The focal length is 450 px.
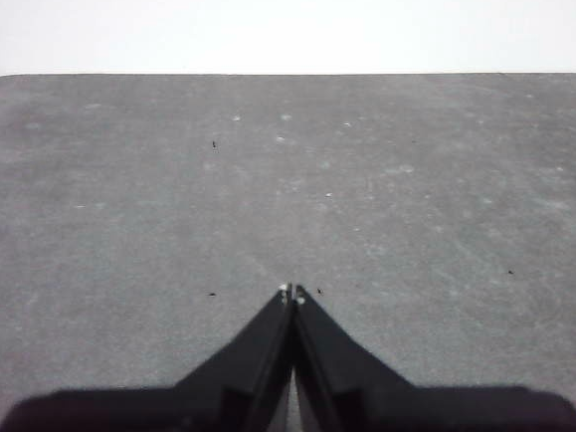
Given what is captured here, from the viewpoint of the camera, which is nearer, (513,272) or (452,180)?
(513,272)

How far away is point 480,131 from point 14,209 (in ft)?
1.694

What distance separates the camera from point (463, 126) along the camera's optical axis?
582mm

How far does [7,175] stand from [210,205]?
0.661 feet

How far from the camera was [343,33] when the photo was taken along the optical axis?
0.731 metres

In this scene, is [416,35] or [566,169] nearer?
[566,169]

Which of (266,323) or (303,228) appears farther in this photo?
(303,228)

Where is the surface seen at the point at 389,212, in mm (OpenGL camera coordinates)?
(90, 3, -401)

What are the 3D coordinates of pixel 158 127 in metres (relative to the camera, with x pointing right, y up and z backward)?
(-0.155, 0.106, -0.541)

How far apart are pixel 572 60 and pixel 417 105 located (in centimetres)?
38.4

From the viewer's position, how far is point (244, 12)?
0.694m

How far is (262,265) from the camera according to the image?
1.093 ft

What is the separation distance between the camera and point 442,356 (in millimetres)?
269

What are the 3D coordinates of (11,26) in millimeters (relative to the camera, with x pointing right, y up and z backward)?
(-406, 279, -664)

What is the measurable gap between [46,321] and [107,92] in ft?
1.474

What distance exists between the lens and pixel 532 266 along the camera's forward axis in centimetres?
34.4

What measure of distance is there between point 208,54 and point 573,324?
62.1cm

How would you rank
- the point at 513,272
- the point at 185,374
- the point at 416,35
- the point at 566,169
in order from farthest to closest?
the point at 416,35
the point at 566,169
the point at 513,272
the point at 185,374

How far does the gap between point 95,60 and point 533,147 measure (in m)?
0.634

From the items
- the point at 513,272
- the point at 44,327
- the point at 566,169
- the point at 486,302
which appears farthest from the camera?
the point at 566,169

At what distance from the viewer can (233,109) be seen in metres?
0.604

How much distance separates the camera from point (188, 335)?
0.276 m

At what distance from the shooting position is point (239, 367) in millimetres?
86
